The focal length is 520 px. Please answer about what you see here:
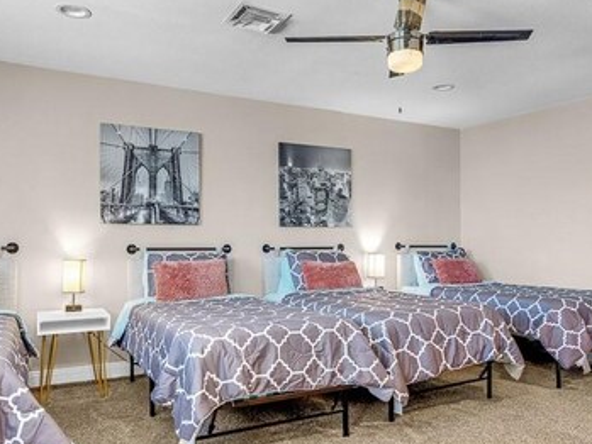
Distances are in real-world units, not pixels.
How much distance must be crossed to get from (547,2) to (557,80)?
1.67 meters

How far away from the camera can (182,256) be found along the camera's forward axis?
15.4 feet

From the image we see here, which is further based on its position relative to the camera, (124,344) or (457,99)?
(457,99)

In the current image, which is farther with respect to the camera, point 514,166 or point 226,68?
point 514,166

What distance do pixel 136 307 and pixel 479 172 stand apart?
4292 millimetres

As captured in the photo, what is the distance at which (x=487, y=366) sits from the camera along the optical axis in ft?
12.2

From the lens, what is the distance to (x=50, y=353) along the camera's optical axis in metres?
4.21

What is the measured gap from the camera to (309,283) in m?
4.82

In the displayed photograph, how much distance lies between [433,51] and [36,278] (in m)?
3.60

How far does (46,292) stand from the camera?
4356 millimetres

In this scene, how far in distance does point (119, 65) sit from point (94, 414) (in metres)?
2.69

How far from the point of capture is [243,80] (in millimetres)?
4674

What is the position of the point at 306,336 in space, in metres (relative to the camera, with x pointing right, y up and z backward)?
(0.06, -0.67, -2.99)

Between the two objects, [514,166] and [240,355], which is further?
[514,166]

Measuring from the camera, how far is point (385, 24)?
3.48 meters

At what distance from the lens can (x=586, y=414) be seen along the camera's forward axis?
11.2 feet

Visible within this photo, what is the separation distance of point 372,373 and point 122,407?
184 centimetres

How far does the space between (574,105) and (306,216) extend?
2.92 metres

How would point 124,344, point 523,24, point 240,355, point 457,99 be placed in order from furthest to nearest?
point 457,99 > point 124,344 > point 523,24 > point 240,355

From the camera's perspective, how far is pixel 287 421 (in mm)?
3051

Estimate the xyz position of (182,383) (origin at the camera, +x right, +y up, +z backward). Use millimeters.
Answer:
(-596, -857, -2727)

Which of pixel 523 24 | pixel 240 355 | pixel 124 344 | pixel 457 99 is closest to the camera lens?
pixel 240 355

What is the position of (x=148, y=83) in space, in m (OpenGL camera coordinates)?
(-1.31, 1.22, -4.82)
